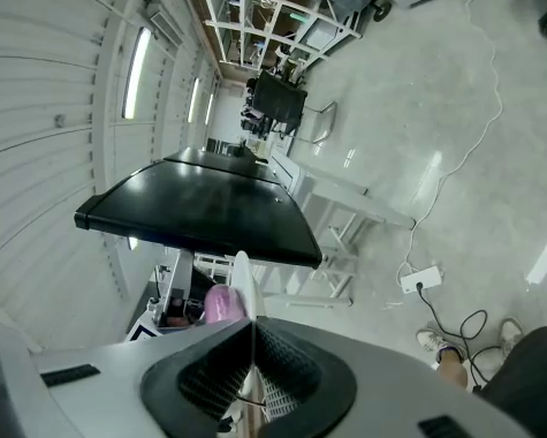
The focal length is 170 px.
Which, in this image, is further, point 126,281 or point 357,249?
point 126,281

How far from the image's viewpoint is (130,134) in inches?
89.50

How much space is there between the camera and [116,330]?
235.6 centimetres

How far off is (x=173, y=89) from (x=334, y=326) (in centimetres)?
513.4

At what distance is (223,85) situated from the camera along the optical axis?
4.35 m

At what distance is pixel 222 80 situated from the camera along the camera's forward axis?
426.6 centimetres

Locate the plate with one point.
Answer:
(242, 280)

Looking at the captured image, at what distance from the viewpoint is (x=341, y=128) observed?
1.79 meters

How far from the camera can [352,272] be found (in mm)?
1192

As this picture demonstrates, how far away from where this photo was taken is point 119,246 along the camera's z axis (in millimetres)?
2332

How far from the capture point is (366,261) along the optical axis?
3.723 ft

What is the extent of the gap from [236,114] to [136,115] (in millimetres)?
3119

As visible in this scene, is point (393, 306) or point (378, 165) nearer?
point (393, 306)

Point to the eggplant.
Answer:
(221, 303)

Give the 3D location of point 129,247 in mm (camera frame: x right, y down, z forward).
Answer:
(-2533, 462, 2446)

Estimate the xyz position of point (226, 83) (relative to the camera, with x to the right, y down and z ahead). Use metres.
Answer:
(-1.285, -4.010, 4.333)

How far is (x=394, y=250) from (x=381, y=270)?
148 millimetres

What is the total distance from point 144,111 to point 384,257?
13.345 feet

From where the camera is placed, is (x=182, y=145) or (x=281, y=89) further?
(x=182, y=145)
